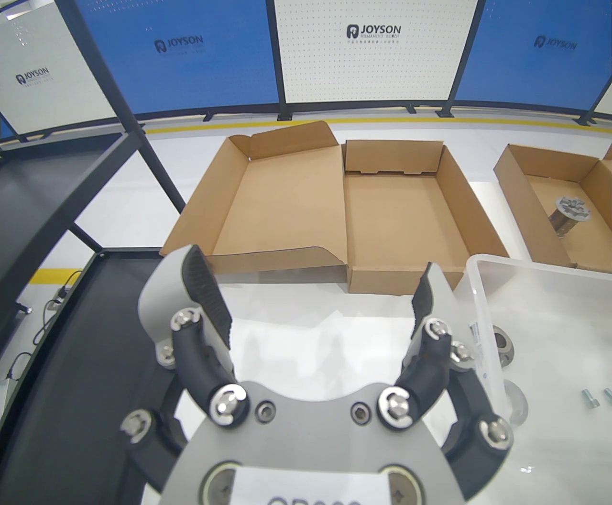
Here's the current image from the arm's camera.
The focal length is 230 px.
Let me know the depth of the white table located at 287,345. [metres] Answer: ~0.295 metres
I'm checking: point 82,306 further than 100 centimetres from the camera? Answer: no
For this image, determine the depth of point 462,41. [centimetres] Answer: ~141.0 centimetres
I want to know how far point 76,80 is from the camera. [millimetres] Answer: ~1474 millimetres
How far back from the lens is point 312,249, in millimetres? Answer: ~258 millimetres
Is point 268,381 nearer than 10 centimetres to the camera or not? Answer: no
